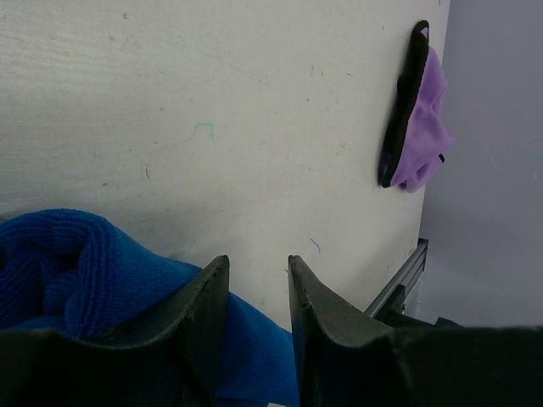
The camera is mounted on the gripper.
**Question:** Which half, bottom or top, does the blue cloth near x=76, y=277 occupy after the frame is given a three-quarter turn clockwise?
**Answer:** bottom

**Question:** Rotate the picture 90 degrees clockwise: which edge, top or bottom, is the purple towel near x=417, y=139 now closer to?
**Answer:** bottom

